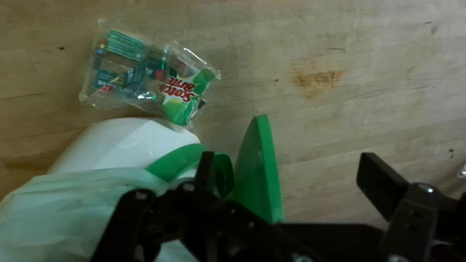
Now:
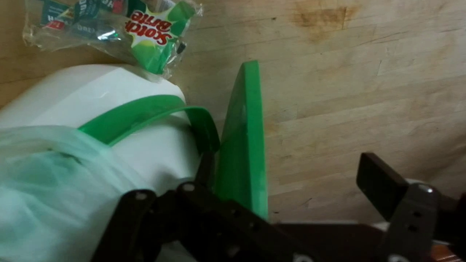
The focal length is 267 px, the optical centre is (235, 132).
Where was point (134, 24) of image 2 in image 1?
[167, 87]
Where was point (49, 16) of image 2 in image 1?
[100, 81]
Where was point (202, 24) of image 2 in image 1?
[218, 85]
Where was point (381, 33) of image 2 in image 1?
[364, 90]
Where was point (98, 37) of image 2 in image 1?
[137, 96]
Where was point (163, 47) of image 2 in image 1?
[187, 104]
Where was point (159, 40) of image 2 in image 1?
[185, 98]
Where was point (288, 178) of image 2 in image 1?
[290, 218]
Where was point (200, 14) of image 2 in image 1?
[218, 77]
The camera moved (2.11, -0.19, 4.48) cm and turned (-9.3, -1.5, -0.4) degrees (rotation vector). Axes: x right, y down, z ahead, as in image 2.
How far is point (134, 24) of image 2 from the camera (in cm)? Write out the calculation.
Match in image 1: (167, 87)
Lens distortion: small
With the camera's turn undone = (167, 87) rotated by (9.3, 1.5, 0.4) degrees = (172, 41)
Parallax in x = 172 - 134 = 38 px
Pixels from centre = 172 - 235 = -63 px
Depth = (focal length × move right - pixels from centre × move ahead) / parallax = (267 × 2.11 - (-63) × 4.48) / 38 = (563.37 - (-282.24)) / 38 = 845.61 / 38 = 22.3 cm
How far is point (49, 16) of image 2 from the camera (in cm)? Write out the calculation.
Match in image 1: (100, 81)
Lens distortion: small
With the camera's turn undone = (100, 81) rotated by (9.3, 1.5, 0.4) degrees = (103, 34)
Parallax in x = 103 - 49 = 54 px
Pixels from centre = 103 - 235 = -132 px
Depth = (focal length × move right - pixels from centre × move ahead) / parallax = (267 × 2.11 - (-132) × 4.48) / 54 = (563.37 - (-591.36)) / 54 = 1154.73 / 54 = 21.4 cm
